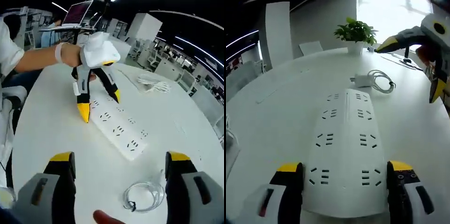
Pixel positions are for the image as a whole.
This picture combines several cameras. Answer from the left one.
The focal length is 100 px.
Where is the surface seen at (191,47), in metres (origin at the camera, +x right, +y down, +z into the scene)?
(3.703, -3.147, 2.716)

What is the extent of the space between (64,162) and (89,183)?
10.5 cm

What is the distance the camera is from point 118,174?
17.3 centimetres

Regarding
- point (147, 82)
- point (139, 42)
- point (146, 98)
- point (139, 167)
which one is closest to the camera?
point (139, 167)

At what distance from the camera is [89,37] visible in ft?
0.52

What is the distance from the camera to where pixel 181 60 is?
3.48m

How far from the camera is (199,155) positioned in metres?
0.27

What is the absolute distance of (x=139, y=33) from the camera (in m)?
3.31

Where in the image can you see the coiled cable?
[146,196]

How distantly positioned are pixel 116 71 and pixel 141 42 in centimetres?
422.5

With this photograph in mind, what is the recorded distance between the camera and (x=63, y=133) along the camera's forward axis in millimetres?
199

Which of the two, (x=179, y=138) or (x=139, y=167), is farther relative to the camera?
(x=179, y=138)

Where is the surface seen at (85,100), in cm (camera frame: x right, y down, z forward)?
(-6.1, -2.5, 21.9)

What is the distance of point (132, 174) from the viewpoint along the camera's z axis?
7.05 inches

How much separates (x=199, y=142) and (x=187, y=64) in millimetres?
5005

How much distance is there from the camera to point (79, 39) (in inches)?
59.24

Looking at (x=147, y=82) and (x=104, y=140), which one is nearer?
(x=104, y=140)

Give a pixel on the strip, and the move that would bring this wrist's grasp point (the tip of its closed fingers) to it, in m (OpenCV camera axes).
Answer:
(115, 129), offset (-0.013, -0.016, 0.092)

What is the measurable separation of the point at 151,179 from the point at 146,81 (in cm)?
42.8
